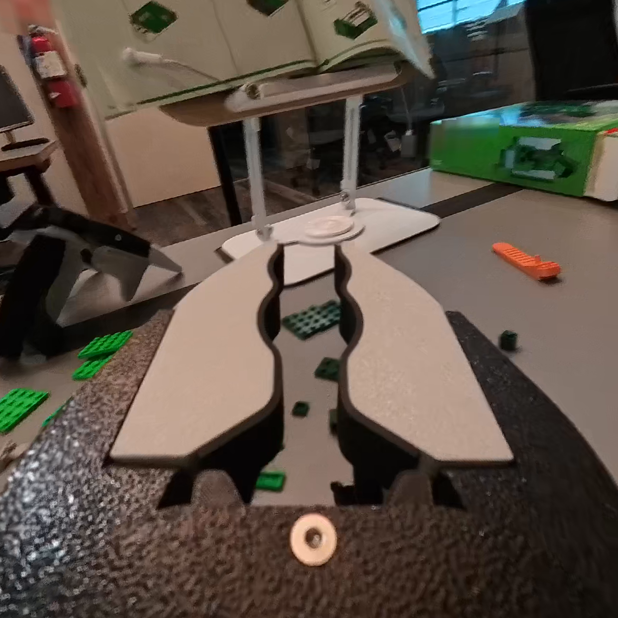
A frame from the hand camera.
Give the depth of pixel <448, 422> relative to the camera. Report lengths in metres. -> 0.071 metres
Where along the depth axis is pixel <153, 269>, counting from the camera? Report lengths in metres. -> 0.440 metres
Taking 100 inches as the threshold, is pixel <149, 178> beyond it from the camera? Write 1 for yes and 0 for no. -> 1
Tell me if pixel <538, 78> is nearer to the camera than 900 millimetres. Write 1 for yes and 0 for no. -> 0
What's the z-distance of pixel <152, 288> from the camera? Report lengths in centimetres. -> 39.7 centimetres
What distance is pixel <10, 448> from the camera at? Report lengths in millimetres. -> 231 millimetres
